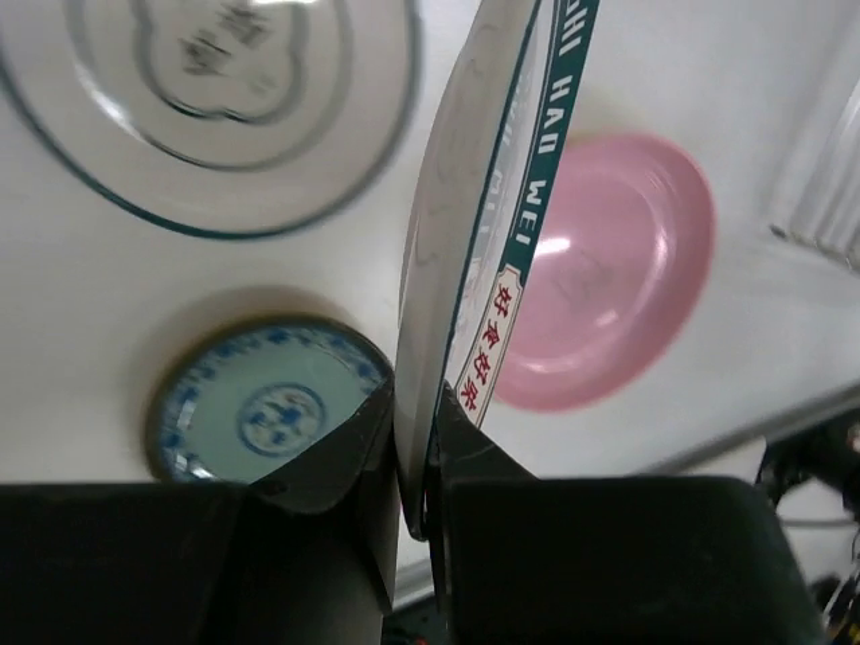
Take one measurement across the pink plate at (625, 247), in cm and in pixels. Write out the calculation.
Actual span ≈ 19.6 cm
Opposite edges: (580, 405), (656, 138)
Span in pixels = √((656 − 580)² + (405 − 138)²) = 278 px
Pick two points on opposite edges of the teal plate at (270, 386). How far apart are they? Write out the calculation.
Actual span ≈ 13.5 cm
Opposite edges: (152, 470), (349, 329)
Span in pixels = √((349 − 152)² + (470 − 329)²) = 242 px
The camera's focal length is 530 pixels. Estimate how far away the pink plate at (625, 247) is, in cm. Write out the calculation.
Distance from the camera = focal length × actual span ÷ span in pixels = 530 × 19.6 ÷ 278 = 37.4 cm
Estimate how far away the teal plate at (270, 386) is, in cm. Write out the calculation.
Distance from the camera = focal length × actual span ÷ span in pixels = 530 × 13.5 ÷ 242 = 29.6 cm
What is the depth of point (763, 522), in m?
0.033
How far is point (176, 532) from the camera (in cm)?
3.2
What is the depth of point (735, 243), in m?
0.460
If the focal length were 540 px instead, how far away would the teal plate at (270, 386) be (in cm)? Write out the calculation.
Distance from the camera = focal length × actual span ÷ span in pixels = 540 × 13.5 ÷ 242 = 30.1 cm
